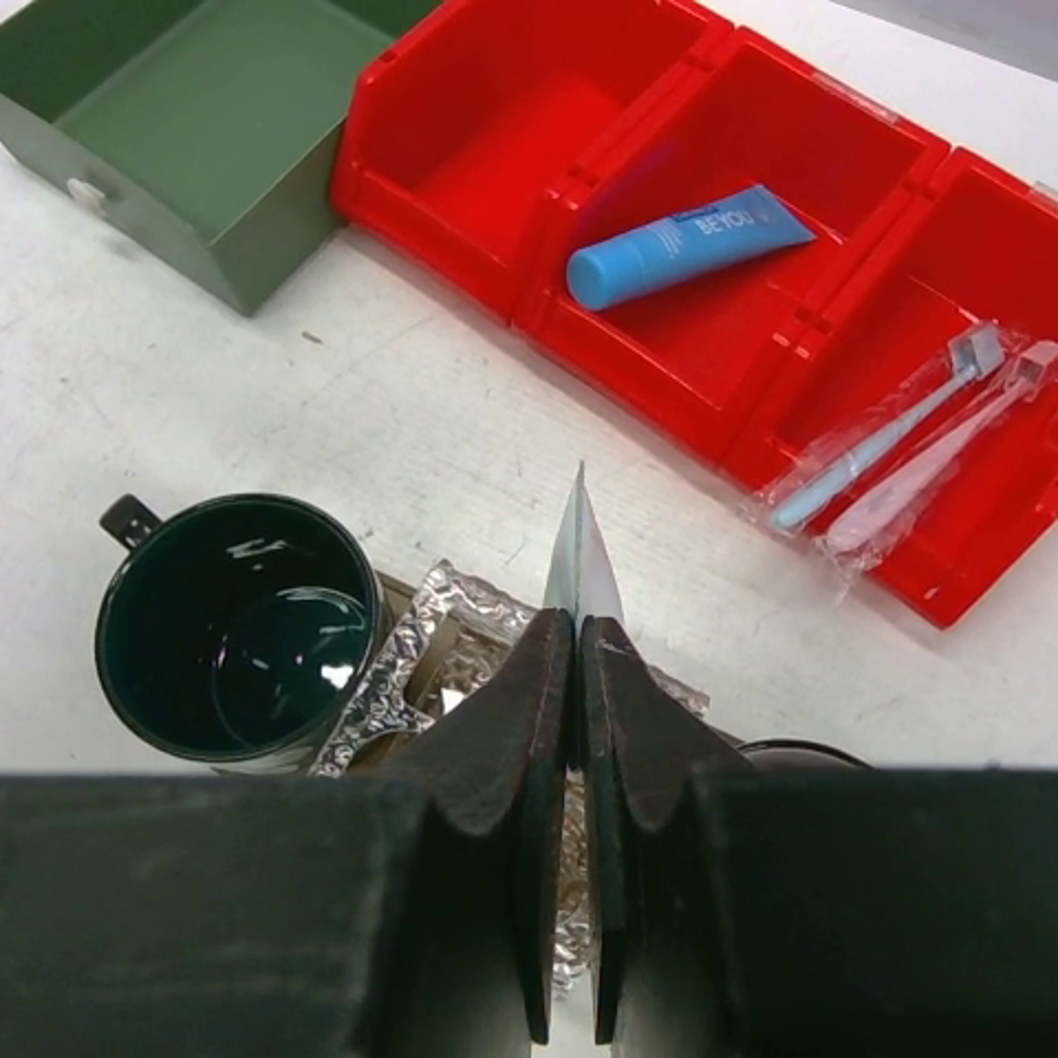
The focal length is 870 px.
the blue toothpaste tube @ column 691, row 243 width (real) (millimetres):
31
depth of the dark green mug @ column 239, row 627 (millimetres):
347
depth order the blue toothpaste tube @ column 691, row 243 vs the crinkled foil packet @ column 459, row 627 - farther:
blue toothpaste tube
